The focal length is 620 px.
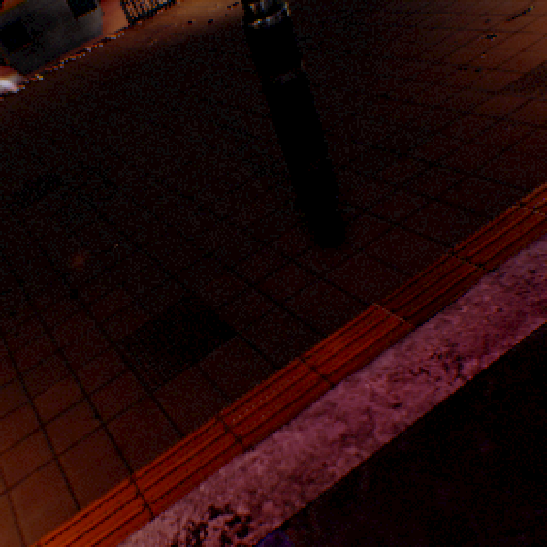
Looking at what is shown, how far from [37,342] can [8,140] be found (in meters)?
5.00

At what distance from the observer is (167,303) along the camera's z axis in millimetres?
3890

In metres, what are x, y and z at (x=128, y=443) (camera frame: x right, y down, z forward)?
(-0.74, 0.86, 3.02)

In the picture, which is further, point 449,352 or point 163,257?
point 163,257

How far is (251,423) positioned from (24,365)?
176cm

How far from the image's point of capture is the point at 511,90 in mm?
4712

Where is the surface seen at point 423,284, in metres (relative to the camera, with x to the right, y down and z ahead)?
(0.75, 0.06, 3.34)

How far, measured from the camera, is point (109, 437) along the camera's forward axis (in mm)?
3091

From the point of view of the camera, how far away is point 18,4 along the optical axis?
10329 millimetres

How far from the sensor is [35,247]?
5.14m

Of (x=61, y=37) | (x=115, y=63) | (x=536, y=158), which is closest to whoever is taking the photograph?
(x=536, y=158)

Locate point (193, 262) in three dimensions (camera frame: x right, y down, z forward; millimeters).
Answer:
(-567, -65, 4179)

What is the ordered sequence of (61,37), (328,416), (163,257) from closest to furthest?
1. (328,416)
2. (163,257)
3. (61,37)

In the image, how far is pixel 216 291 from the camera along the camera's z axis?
3833 millimetres

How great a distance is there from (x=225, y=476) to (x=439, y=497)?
0.85 metres

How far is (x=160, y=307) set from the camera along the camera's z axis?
3880 mm

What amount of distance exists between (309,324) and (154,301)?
1.14 metres

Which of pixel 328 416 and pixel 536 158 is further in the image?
pixel 536 158

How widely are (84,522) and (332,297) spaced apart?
5.65 feet

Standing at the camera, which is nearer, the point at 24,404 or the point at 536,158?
the point at 24,404

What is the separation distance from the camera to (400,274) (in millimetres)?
3462

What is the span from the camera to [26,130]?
318 inches

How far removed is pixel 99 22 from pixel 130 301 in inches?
350
